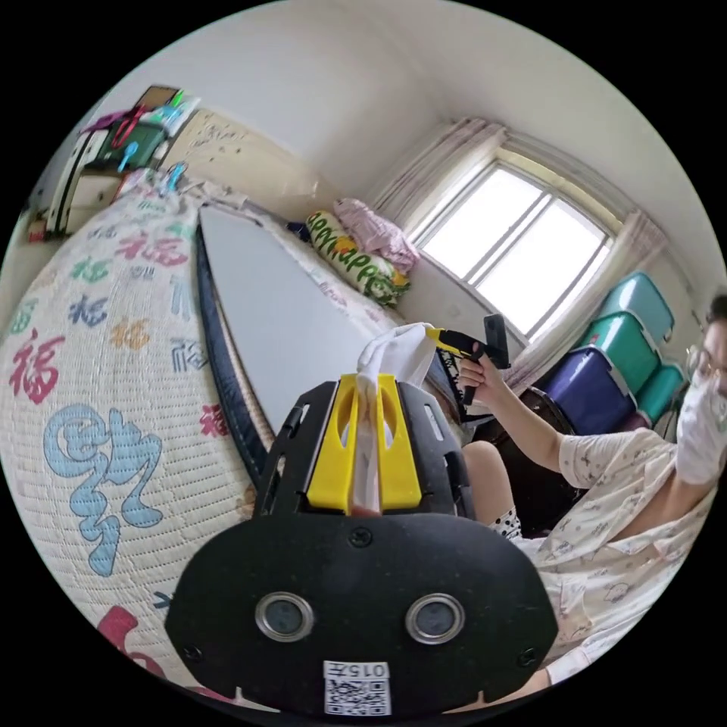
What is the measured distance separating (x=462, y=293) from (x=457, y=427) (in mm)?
2142

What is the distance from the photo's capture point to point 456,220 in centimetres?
300.2

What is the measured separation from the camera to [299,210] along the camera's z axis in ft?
9.255

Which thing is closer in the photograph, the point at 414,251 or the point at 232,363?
the point at 232,363

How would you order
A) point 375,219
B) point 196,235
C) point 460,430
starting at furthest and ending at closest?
point 375,219 → point 460,430 → point 196,235

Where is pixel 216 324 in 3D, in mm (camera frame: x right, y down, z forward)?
(-462, -148, 561)

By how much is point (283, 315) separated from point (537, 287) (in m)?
3.338

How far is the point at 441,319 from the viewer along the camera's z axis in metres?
2.883

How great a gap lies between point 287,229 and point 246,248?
1.967m

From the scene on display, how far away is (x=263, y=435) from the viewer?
450 mm

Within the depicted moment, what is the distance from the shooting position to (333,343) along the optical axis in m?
0.972

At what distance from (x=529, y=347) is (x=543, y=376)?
42.1 centimetres

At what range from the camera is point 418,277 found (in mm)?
2995

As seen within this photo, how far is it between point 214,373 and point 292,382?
22.9 cm

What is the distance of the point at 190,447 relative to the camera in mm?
322

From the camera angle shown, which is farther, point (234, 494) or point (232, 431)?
point (232, 431)

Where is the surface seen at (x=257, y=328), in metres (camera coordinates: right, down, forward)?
(-0.376, -0.151, 0.678)

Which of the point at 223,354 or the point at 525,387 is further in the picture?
the point at 525,387

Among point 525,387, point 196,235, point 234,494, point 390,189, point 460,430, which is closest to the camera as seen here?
point 234,494

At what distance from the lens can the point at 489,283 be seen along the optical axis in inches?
108.96

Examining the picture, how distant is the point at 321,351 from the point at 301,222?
3262 mm

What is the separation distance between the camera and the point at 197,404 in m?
0.388

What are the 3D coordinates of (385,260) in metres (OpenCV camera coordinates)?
(0.262, -1.408, 2.474)
